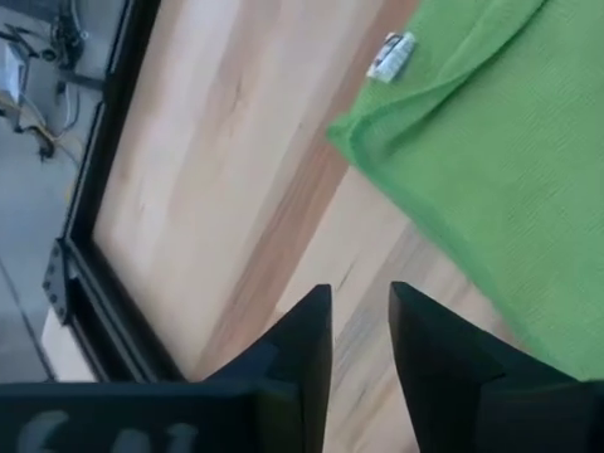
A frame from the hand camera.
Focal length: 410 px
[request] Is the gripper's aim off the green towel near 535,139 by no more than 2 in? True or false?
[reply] false
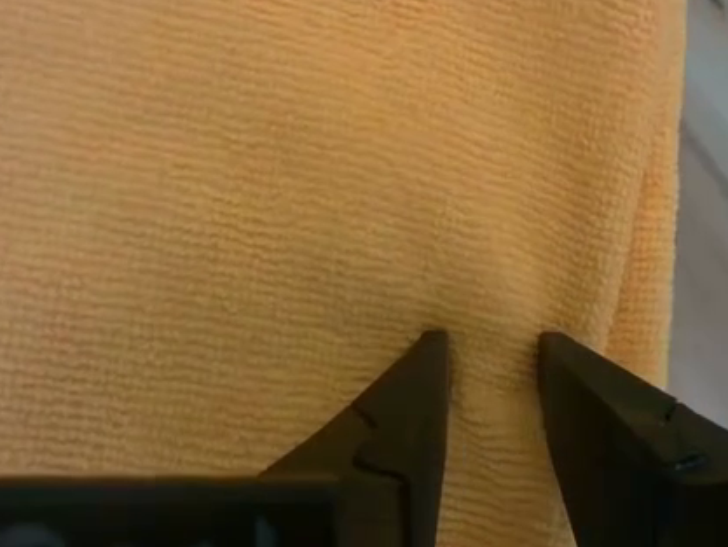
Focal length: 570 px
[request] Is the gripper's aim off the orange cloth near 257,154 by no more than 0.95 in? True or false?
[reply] false
